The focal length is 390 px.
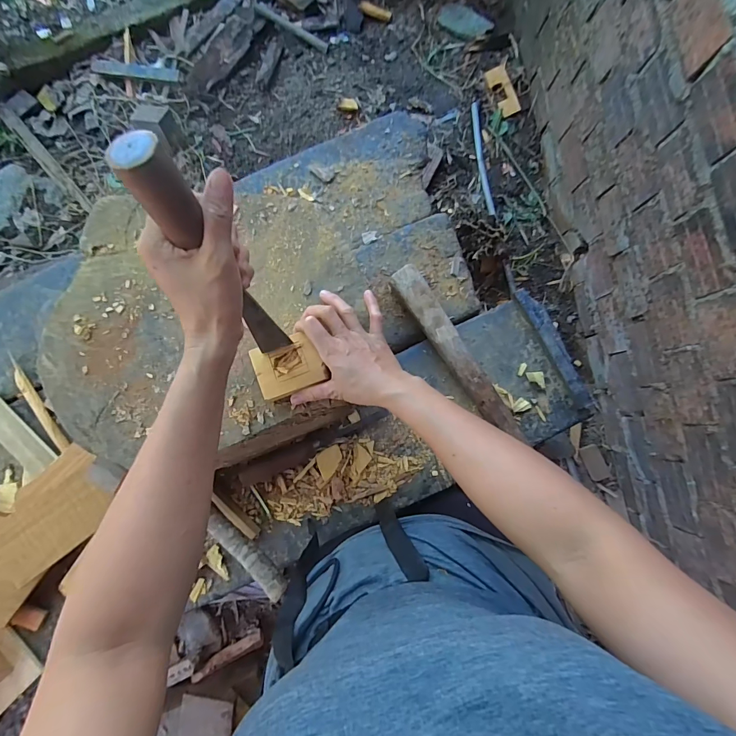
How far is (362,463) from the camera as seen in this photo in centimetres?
65.6

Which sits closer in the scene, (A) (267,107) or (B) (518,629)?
(B) (518,629)

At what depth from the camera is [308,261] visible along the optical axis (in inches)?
20.03

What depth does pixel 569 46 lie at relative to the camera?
1.137m

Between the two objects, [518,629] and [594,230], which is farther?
[594,230]

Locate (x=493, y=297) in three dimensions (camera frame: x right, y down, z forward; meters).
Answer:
(0.425, -0.240, 1.326)

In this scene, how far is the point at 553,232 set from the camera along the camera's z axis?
1.340m

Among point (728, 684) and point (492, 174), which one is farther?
point (492, 174)

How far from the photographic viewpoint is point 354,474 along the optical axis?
0.653 meters

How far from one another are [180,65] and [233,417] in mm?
1426

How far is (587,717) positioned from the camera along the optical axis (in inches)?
6.08

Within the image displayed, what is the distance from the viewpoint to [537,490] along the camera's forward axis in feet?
0.986

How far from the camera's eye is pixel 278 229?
515mm

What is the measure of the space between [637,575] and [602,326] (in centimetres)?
112.7

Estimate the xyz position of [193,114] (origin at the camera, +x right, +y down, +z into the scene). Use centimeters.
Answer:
(-58.9, -85.4, 132.5)

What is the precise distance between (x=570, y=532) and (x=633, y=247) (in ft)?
3.358

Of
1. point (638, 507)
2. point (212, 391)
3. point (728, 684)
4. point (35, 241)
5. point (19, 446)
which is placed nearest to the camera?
point (728, 684)

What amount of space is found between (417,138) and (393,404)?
23.61 inches

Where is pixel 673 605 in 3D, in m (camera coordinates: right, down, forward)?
(0.165, 0.128, 0.212)

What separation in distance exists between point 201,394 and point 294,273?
25.8cm

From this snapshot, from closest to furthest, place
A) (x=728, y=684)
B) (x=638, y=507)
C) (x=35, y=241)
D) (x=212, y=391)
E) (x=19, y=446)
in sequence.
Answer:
(x=728, y=684) < (x=212, y=391) < (x=19, y=446) < (x=638, y=507) < (x=35, y=241)

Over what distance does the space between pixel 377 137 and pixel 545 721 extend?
838mm

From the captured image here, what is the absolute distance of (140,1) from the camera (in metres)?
1.370
